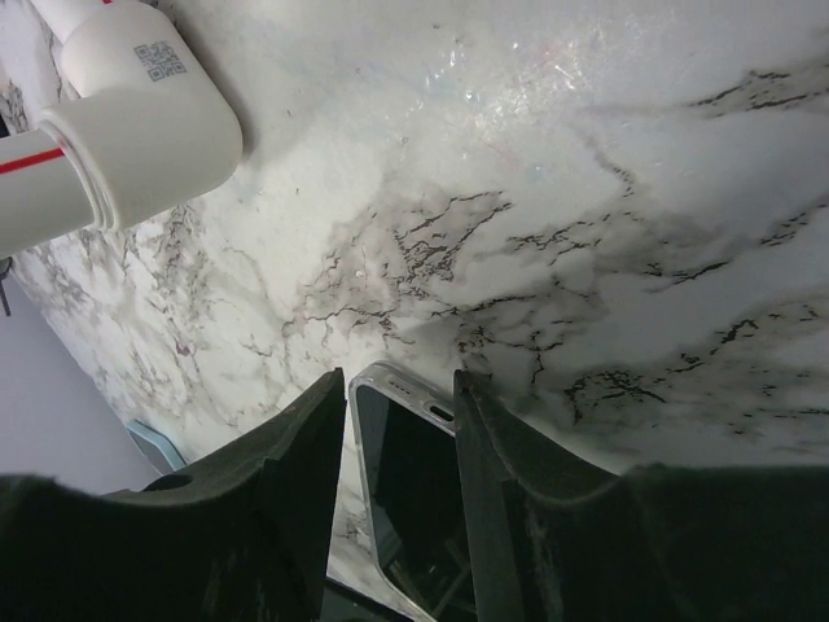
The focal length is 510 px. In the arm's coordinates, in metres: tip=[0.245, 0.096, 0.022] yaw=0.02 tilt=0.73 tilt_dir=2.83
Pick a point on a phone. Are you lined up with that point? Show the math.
Phone: pixel (404, 421)
Spot straight below the gripper: (426, 358)
Offset right in the image ≈ -0.001 m
Offset up in the image ≈ -0.021 m
Image right, in the arm's axes = (cos(yaw), sin(yaw)) = (cos(0.02), sin(0.02)) = (1.000, 0.020)
Image up, in the arm's axes = (-sin(yaw), cos(yaw)) = (-0.020, 1.000)
Move = offset right × image right + offset up × image up = -0.001 × (1.000, 0.020) + (-0.021) × (-0.020, 1.000) = (-0.001, -0.021) m
Target = tip + move = (0.245, 0.096) + (-0.001, -0.021) = (0.244, 0.075) m
Length of the move = √((-0.001)² + (-0.021)²) = 0.021 m
Lined up (within 0.02 m)? 0.021 ≥ 0.02, so no
